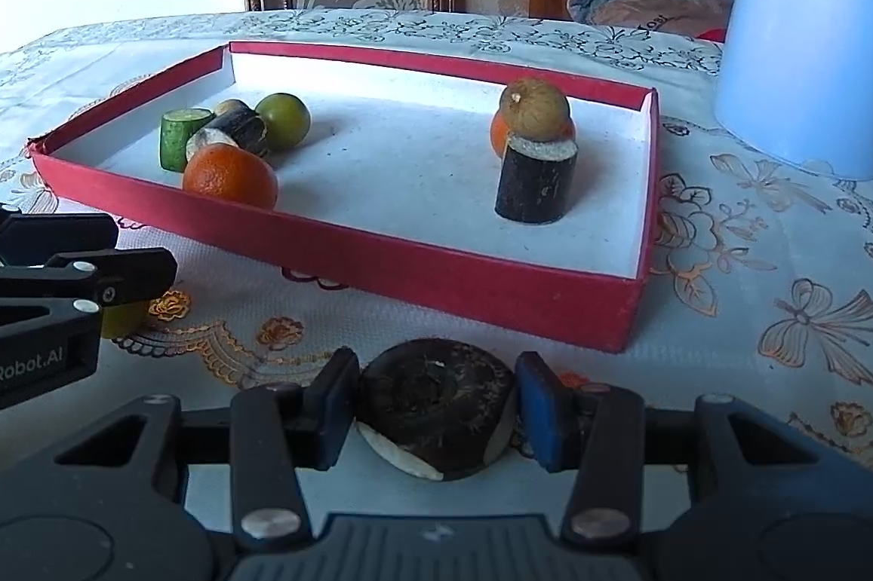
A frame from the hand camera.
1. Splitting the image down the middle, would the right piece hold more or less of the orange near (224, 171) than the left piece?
less
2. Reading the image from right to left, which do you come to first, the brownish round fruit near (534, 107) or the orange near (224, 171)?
the brownish round fruit
